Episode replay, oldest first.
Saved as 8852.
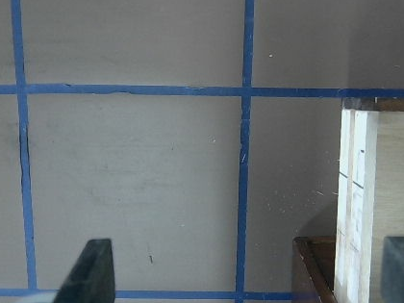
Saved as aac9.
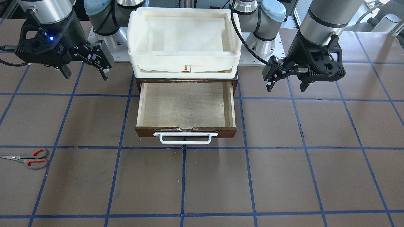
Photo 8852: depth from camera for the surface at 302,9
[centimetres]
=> The depth is 45.4 centimetres.
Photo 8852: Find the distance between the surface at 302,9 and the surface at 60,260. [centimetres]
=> 38.2 centimetres
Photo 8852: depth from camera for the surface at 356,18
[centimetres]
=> 45.5 centimetres, roughly.
